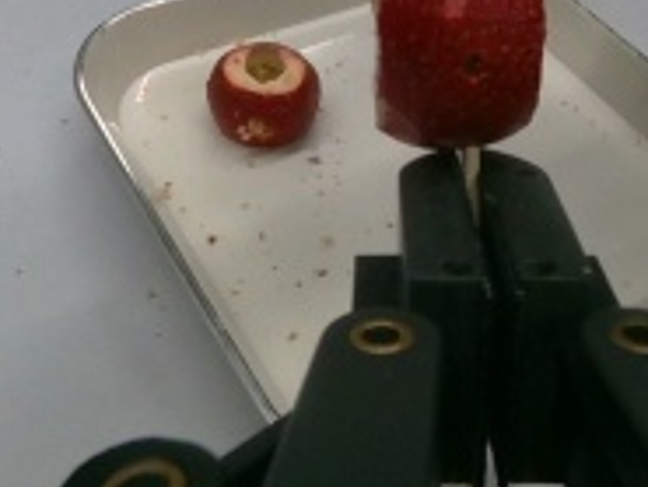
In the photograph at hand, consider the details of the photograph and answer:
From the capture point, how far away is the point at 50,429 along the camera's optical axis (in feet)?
0.521

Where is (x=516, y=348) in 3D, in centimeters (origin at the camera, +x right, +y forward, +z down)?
(1.9, 7.5, 1.0)

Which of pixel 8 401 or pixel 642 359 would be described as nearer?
pixel 642 359

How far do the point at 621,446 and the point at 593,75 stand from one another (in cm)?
19.2

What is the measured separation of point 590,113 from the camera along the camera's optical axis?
8.85 inches

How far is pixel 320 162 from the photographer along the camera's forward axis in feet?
0.663

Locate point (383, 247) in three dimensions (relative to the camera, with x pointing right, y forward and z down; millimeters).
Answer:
(15, 188, 1)

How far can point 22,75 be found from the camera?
0.217 meters

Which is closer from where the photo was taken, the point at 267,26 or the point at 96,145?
the point at 96,145

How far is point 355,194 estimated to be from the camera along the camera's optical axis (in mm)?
197

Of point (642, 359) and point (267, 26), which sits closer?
point (642, 359)

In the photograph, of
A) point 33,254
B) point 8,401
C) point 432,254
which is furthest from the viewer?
point 33,254

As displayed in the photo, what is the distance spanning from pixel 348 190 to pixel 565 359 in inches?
5.08

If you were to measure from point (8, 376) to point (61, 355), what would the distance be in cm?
1.1

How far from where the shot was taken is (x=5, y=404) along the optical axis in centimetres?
16.1

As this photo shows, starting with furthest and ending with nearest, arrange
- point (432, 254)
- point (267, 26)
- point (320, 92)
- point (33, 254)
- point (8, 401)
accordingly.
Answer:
point (267, 26), point (320, 92), point (33, 254), point (8, 401), point (432, 254)

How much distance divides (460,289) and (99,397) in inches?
4.28

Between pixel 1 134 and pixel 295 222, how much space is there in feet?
0.268

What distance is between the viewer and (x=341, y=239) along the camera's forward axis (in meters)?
0.188

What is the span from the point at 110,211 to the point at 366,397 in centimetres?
14.1

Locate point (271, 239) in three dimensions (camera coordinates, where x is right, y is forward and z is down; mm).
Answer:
(-12, 186, -1)

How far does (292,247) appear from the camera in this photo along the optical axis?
0.609 ft

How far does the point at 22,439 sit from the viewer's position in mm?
157
